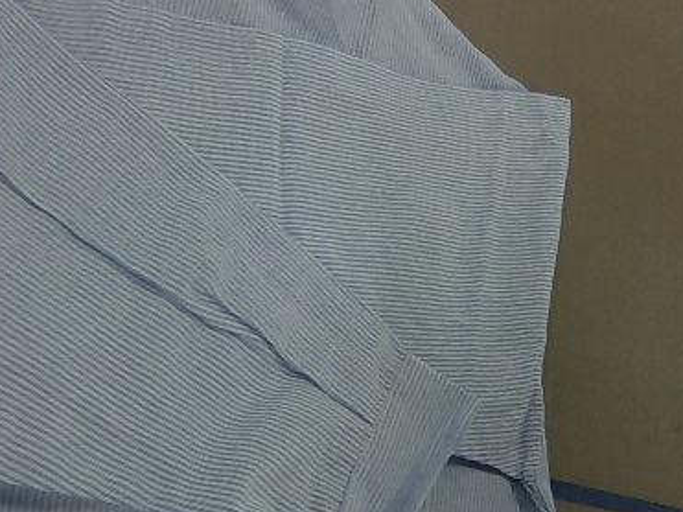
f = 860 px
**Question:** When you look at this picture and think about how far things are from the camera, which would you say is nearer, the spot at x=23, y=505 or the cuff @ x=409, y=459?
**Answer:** The spot at x=23, y=505.

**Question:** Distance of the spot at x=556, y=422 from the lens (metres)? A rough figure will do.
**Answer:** Roughly 0.47 m.

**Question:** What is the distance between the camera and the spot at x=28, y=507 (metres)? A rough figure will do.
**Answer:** Roughly 0.29 m.

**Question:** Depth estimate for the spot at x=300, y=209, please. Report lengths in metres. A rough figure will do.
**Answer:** Roughly 0.39 m.

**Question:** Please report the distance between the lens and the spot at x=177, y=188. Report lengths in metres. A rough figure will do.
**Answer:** Roughly 0.36 m.

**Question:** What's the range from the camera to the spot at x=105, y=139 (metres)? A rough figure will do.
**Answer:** Roughly 0.34 m.

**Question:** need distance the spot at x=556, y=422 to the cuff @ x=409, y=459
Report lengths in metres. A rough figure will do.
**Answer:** Roughly 0.11 m.

